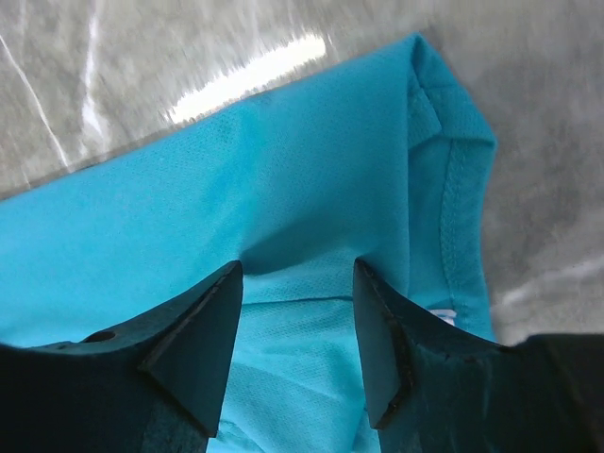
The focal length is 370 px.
[request] Tell me the distance between point (562, 264) and point (539, 253). Answer in mm. Format: JSON
[reply] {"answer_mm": 9}
[request] Looking at this photo, what's the depth of point (184, 257), in mm? Format: JSON
[reply] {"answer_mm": 166}
[request] What's the depth to point (539, 253), in mm? Format: JSON
[reply] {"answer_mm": 125}
[request] What's the distance to point (562, 264) from the camera position, in mm? Format: JSON
[reply] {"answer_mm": 125}
[request] How far is point (524, 170) from where the picture was taken, in mm? Format: JSON
[reply] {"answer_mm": 114}
